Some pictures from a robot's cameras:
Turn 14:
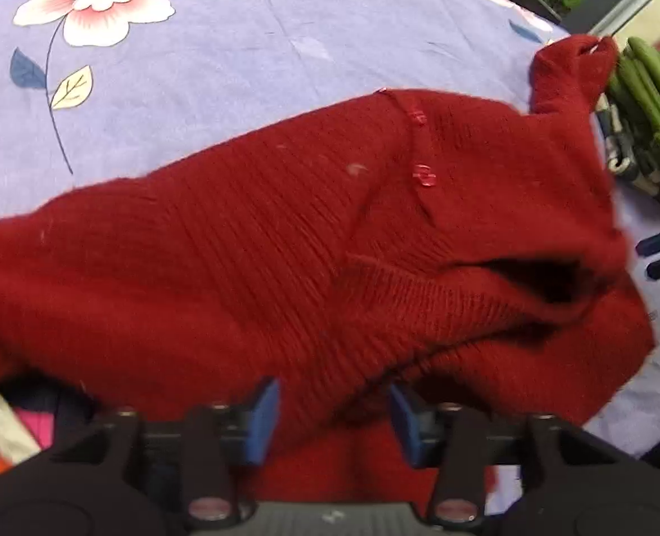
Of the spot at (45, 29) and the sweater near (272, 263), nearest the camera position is the sweater near (272, 263).
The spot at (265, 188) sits 0.175 m from the camera.
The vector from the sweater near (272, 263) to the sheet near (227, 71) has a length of 0.201 m.
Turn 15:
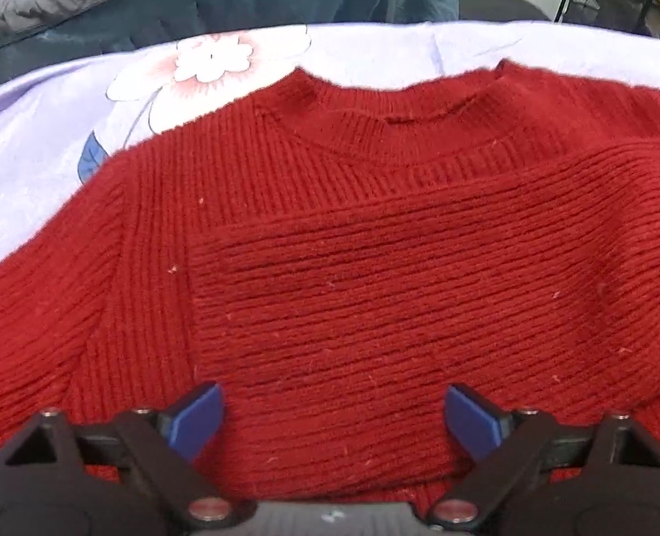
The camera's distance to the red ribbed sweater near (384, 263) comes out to 0.185 m.
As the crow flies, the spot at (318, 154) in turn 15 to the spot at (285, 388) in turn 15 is 0.130 m.
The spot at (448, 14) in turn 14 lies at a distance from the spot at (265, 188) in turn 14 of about 0.400 m.
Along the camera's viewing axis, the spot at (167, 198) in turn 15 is 0.208 m out.
